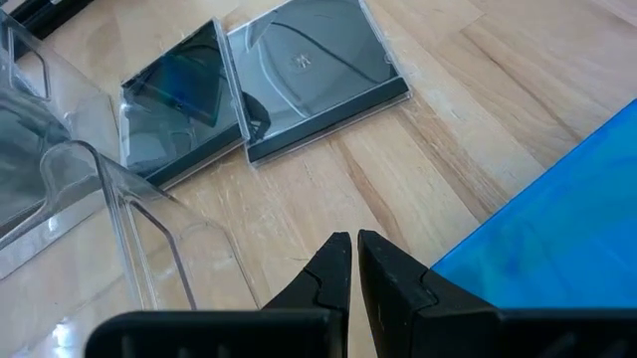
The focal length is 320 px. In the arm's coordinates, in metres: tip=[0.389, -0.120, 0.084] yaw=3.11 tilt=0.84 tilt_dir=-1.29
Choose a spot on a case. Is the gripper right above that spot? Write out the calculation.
Case: pixel (319, 74)
Spot straight below the gripper: (388, 277)
Offset right in the picture ≈ -0.038 m
Offset up in the picture ≈ 0.155 m
Picture right, in the arm's axes = (cos(yaw), sin(yaw)) = (cos(3.11), sin(3.11)) = (-1.000, 0.032)
Picture up, in the arm's axes = (-sin(yaw), cos(yaw)) = (-0.032, -1.000)
Move = offset right * picture right + offset up * picture up = -0.038 * (-1.000, 0.032) + 0.155 * (-0.032, -1.000) = (0.033, -0.156) m
Target = tip + move = (0.389, -0.120) + (0.033, -0.156) = (0.422, -0.276) m
Length of the move = sqrt(0.033^2 + (-0.156)^2) = 0.159 m
Lined up (within 0.02 m)? 0.159 >= 0.02, so no
